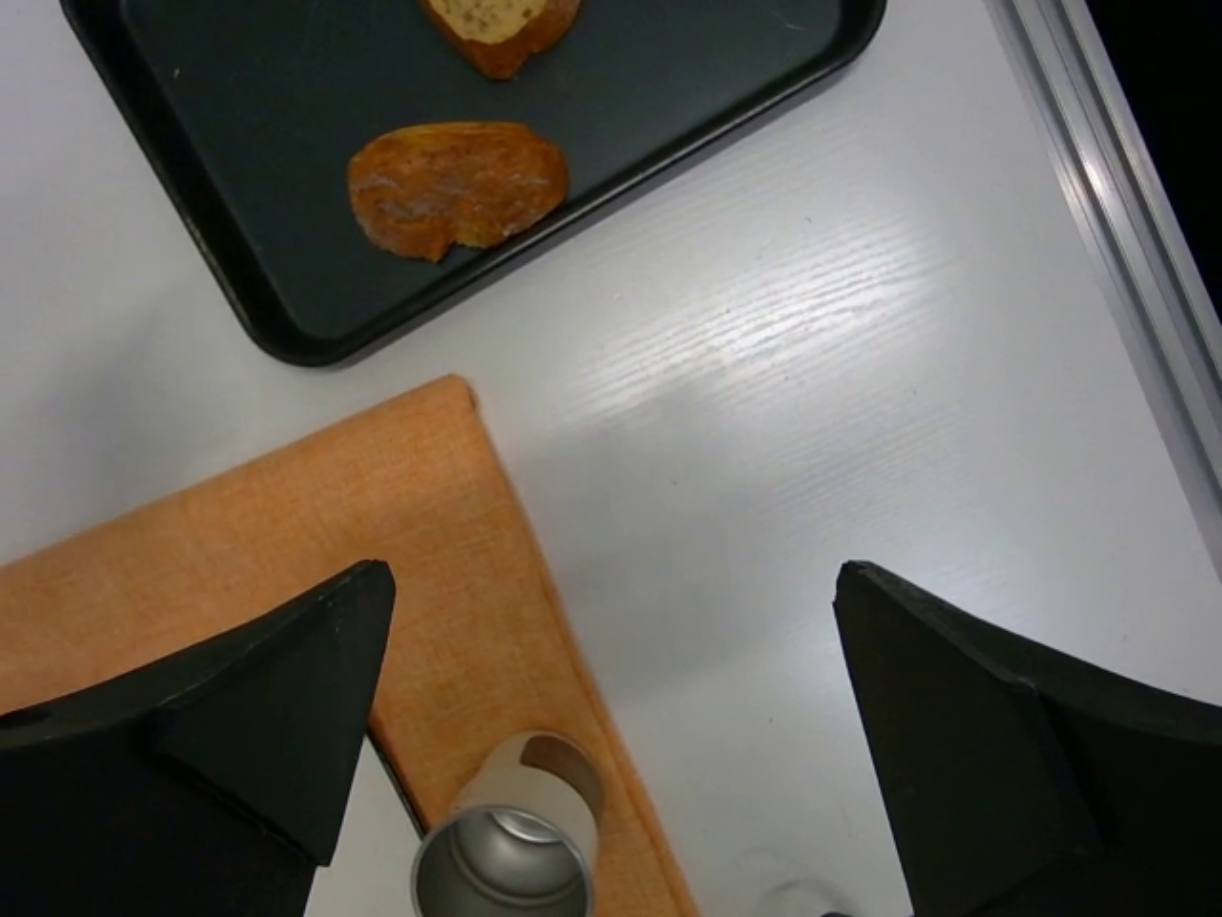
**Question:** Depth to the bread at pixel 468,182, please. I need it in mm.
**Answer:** 347

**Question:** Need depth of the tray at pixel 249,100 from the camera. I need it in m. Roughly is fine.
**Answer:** 0.37

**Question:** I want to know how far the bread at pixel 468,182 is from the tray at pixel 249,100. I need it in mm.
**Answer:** 131

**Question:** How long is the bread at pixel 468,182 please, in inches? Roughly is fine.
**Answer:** 4

